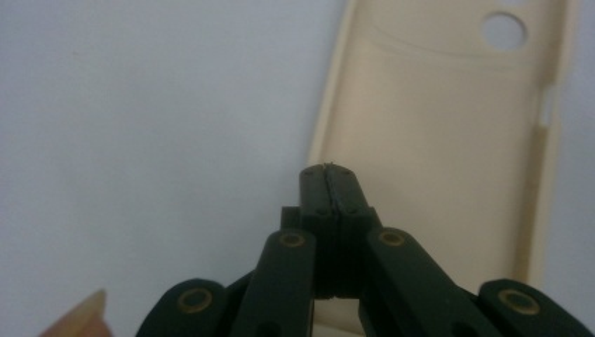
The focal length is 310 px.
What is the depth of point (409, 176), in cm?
10.2
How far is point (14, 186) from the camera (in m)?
0.136
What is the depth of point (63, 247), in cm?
12.9
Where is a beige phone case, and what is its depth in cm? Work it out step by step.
Position in the image: (438, 122)
Endpoints: (319, 119), (554, 150)
Size in the image = √((554 − 319)² + (150 − 119)²) = 237 px
Real size ≈ 9.3 cm
Depth = focal length × real size / size in the image = 310 × 9.3 / 237 = 12.2 cm
